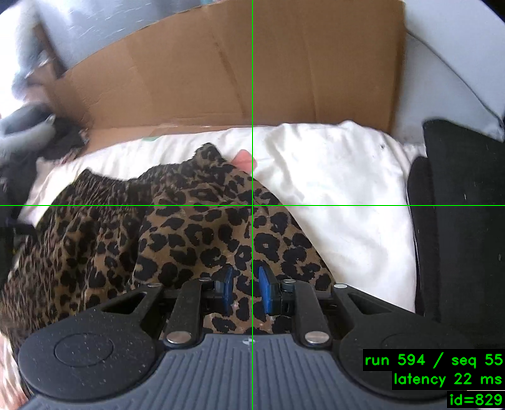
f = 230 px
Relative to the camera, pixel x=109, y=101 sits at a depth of 47.1 cm.
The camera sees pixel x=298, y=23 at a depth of 19.7 cm.
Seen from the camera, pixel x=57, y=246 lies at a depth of 24.3 cm.
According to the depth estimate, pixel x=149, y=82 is 38.3 cm from the camera.
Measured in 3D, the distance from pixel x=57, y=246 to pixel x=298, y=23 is 41.8 cm.
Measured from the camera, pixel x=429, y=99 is 21.7 cm away.
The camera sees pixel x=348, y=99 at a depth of 26.5 cm.
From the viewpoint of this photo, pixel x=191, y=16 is 23.7 cm away.
